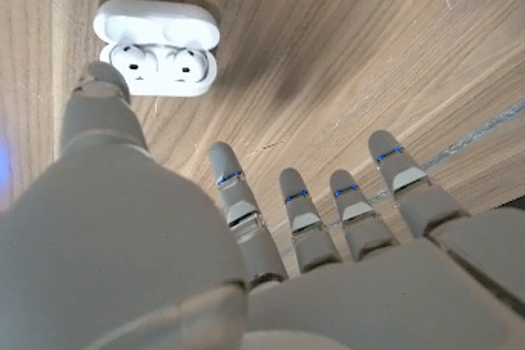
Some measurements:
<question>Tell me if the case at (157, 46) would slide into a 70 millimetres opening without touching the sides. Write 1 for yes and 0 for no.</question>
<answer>1</answer>
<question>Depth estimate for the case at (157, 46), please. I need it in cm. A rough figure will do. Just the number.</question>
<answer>18</answer>
